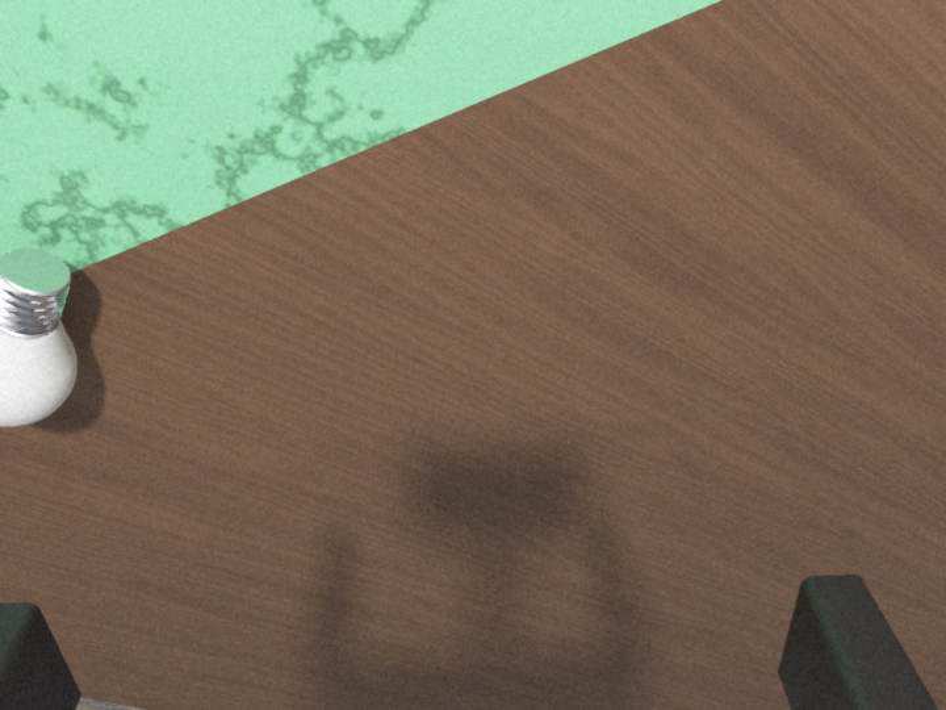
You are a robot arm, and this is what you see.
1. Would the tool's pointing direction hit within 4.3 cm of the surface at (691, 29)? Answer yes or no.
no
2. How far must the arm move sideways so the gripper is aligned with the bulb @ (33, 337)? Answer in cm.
Approximately 16.2 cm to the left.
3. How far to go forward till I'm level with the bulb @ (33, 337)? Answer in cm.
20.7 cm along the approach axis.
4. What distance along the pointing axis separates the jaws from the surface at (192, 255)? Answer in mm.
Roughly 245 mm.
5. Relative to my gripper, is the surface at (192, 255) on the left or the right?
left
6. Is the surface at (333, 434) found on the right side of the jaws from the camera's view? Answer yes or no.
no
